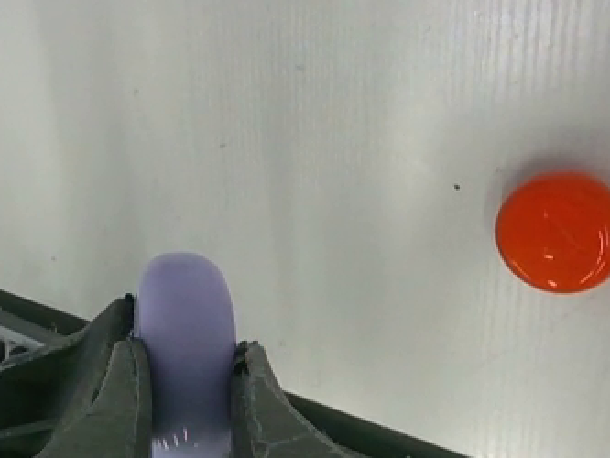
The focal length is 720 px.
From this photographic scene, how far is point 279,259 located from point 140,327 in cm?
25.5

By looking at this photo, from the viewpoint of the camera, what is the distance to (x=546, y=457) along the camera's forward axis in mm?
347

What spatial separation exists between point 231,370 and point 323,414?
1.027 feet

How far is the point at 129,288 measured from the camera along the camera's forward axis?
1.580 ft

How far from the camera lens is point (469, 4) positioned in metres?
0.300

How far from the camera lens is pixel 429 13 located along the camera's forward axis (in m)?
0.309

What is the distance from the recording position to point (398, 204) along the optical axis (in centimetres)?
34.6

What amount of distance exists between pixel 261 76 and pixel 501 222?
0.459 ft

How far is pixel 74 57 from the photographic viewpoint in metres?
0.435

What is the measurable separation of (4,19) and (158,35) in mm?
140

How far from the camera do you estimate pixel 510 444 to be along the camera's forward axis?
0.356 m

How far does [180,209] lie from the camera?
1.405 ft

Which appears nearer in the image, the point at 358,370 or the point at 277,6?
the point at 277,6

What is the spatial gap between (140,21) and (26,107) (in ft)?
0.436

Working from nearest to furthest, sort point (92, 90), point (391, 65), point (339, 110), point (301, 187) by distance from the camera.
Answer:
point (391, 65)
point (339, 110)
point (301, 187)
point (92, 90)

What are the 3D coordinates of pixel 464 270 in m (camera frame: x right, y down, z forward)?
(0.072, 0.019, 0.338)

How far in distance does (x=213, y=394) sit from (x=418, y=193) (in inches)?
8.57

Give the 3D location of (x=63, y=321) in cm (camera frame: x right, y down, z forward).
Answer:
(-19.1, 7.3, 54.4)

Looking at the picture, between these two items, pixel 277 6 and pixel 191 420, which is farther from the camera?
pixel 277 6

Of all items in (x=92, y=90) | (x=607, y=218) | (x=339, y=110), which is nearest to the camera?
(x=607, y=218)

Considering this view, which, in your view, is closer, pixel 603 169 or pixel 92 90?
pixel 603 169

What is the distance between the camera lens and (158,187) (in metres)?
0.432

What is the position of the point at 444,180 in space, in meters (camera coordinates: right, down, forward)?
(0.060, -0.021, 0.330)
